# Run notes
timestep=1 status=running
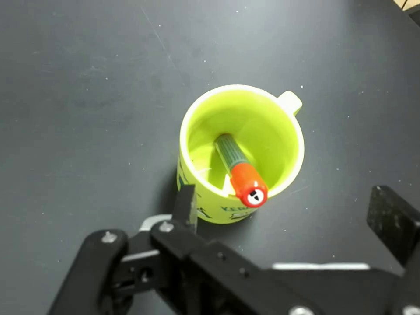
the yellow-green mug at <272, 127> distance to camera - 0.25 m
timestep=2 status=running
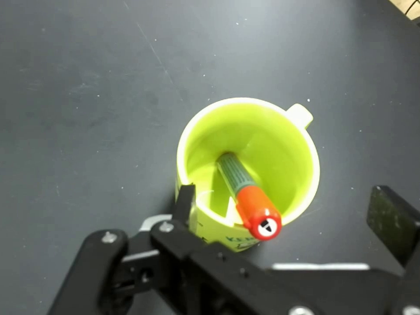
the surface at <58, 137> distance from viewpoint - 0.28 m
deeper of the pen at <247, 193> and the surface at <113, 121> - The surface at <113, 121>
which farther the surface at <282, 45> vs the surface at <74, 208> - The surface at <282, 45>
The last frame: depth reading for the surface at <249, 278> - 0.08 m
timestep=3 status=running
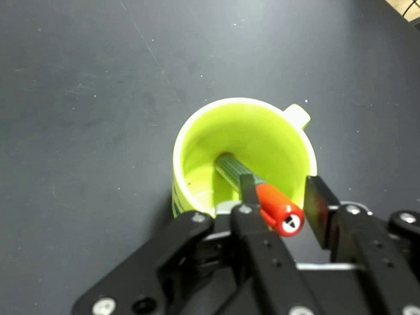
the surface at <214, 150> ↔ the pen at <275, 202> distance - 0.11 m
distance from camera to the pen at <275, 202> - 0.16 m
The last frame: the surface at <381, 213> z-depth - 0.29 m
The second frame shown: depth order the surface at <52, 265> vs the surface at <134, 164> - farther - The surface at <134, 164>
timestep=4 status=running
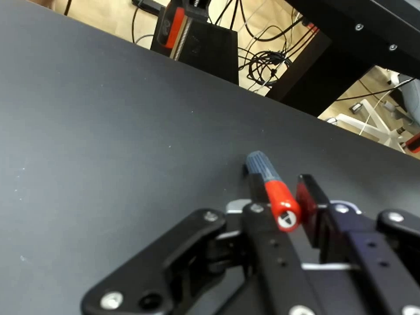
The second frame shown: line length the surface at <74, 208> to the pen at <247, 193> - 0.16 m
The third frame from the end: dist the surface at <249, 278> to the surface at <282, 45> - 0.33 m
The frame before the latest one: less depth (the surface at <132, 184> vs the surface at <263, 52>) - The surface at <132, 184>
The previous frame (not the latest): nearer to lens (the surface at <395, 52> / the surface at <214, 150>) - The surface at <214, 150>
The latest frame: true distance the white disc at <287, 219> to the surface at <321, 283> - 0.06 m
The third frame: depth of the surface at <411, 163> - 0.32 m
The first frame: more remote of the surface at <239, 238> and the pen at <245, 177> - The surface at <239, 238>
